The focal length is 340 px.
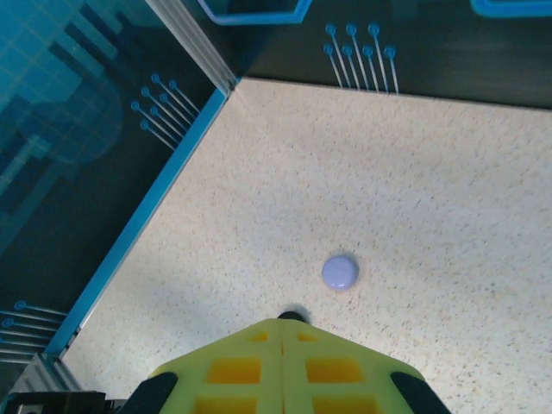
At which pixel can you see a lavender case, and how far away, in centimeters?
(340, 272), 46.1 centimeters

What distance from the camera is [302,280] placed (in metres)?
0.50

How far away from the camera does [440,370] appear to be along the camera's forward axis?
0.38 m

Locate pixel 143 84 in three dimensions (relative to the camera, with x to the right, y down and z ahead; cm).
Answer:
(-27.6, -26.0, 69.4)

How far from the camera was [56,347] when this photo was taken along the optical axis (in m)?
0.69

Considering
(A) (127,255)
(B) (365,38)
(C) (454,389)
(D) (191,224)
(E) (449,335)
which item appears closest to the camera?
(C) (454,389)

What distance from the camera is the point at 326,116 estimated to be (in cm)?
62.3

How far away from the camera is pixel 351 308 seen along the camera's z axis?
45.3 centimetres

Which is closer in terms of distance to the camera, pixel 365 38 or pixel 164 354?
pixel 365 38

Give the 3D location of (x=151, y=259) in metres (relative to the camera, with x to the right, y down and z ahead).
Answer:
(-0.247, 0.096, 0.662)

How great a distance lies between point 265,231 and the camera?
0.57 meters

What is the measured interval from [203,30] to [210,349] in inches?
30.50

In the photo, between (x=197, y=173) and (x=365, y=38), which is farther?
(x=197, y=173)

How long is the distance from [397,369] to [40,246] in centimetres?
74.5

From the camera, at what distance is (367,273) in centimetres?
46.4

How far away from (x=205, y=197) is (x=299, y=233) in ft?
0.75

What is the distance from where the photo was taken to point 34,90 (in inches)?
21.97

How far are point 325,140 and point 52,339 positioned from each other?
27.41 inches
